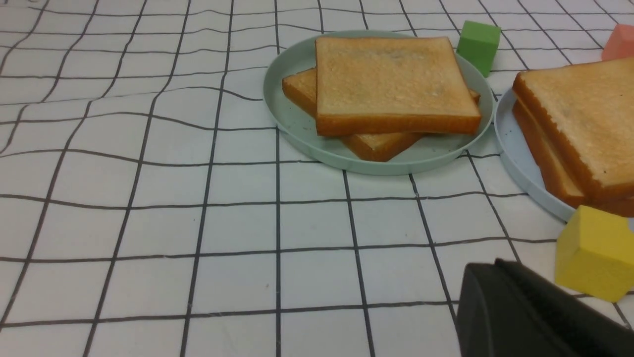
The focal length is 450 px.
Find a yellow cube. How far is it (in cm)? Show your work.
Position in the image: (594, 253)
Edge pixels: (585, 293), (611, 214)
Apparent size = √((611 - 585)² + (293 - 214)²) = 83 px
Physical size ≈ 4.7 cm
Depth = focal length · physical size / apparent size = 450 · 4.7 / 83 = 25.5 cm
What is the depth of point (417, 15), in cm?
49.4
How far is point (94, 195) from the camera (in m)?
0.292
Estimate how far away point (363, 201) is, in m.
0.301
